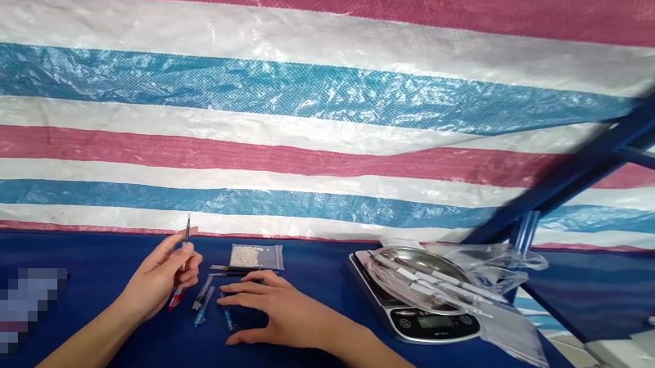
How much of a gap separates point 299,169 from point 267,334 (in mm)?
329

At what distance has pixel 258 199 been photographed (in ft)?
1.588

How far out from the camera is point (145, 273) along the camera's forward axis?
25.0 centimetres

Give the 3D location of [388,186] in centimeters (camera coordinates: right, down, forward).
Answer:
(10.2, 0.9, 53.0)

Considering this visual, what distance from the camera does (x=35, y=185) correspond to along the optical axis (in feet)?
1.122

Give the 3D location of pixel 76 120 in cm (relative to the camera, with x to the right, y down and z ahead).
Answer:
(-36.4, -13.7, 30.9)

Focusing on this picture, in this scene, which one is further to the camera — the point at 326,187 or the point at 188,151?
the point at 326,187

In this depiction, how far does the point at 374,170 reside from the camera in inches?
19.42

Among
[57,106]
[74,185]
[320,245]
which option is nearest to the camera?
[57,106]

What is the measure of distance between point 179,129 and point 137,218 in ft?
0.875

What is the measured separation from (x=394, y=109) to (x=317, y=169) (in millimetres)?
140

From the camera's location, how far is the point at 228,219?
0.487 meters

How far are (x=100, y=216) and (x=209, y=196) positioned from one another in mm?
243

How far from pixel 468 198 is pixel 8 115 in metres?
0.768

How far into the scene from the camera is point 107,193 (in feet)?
1.302

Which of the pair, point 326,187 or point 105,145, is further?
point 326,187

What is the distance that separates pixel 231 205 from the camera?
471 millimetres

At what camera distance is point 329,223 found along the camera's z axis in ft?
1.787

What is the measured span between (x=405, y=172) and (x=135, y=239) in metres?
0.541

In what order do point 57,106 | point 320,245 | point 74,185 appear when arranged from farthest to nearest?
point 320,245 > point 74,185 > point 57,106

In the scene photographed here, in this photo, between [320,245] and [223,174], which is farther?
[320,245]

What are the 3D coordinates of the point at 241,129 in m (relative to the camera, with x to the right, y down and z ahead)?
(-0.121, -0.107, 0.371)

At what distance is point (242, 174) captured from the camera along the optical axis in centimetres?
44.5
